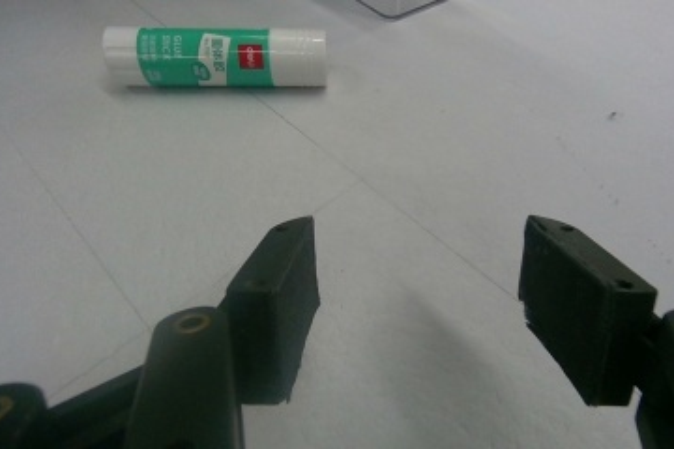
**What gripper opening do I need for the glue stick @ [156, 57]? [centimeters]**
about 2.4 cm

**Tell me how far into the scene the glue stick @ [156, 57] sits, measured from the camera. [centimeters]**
about 17.7 cm

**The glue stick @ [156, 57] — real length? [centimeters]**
about 9.5 cm

